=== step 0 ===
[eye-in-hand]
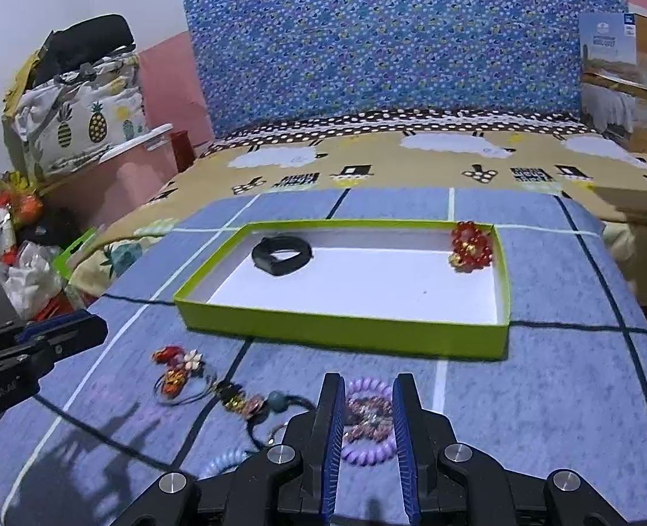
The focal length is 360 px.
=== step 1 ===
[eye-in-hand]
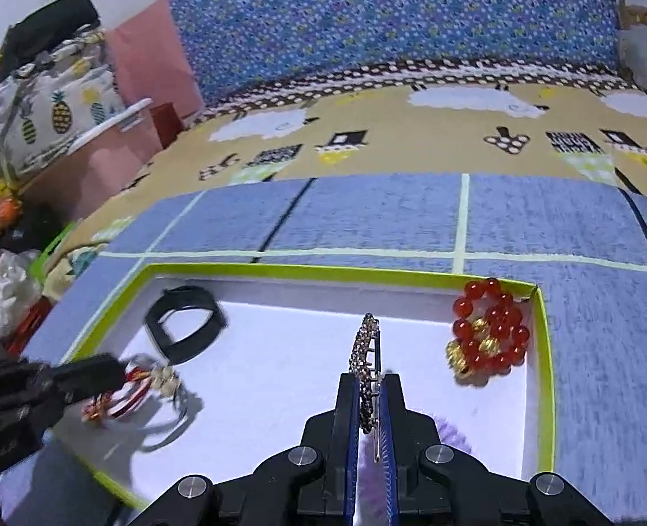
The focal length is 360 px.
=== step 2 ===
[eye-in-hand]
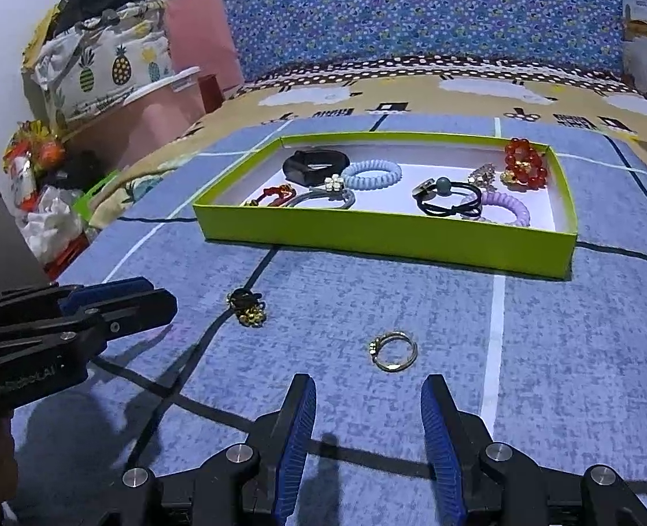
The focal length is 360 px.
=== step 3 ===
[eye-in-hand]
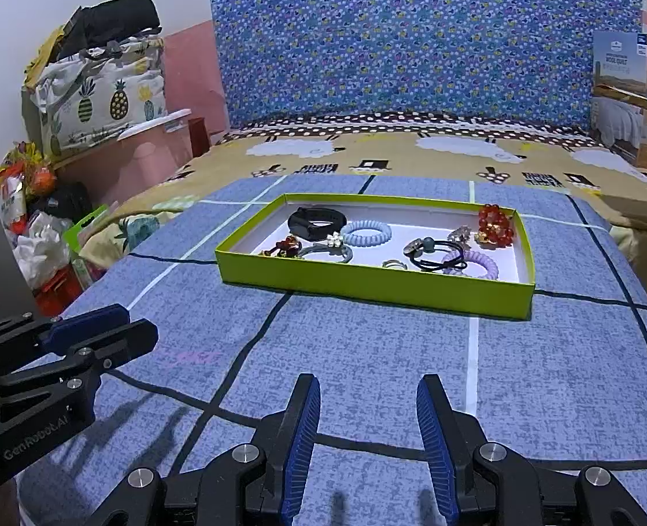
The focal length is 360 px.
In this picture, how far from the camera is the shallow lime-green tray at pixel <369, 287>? 27.8 cm
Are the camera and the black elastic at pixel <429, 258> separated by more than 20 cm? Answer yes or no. yes
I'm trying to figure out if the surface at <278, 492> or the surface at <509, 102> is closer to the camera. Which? the surface at <278, 492>
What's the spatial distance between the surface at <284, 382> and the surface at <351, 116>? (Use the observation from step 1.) 72.9 cm
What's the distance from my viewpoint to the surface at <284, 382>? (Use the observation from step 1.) 18.5 cm
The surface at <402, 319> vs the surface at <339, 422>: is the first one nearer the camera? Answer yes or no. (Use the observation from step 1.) no
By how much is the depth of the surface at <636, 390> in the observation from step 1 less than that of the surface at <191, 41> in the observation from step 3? 131.4 cm
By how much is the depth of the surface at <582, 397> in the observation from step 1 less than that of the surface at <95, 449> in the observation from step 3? 5.1 cm
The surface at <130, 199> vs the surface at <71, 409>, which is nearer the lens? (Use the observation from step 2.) the surface at <71, 409>
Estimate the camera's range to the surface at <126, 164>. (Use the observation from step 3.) 107.3 cm
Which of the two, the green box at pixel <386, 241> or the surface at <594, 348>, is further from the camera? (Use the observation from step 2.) the green box at pixel <386, 241>
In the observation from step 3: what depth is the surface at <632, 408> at 15.0 cm
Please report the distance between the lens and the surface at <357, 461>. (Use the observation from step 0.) 17.8 cm
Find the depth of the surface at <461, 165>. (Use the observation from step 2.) 31.0 cm
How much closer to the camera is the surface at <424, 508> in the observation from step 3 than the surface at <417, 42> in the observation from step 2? 107.2 cm
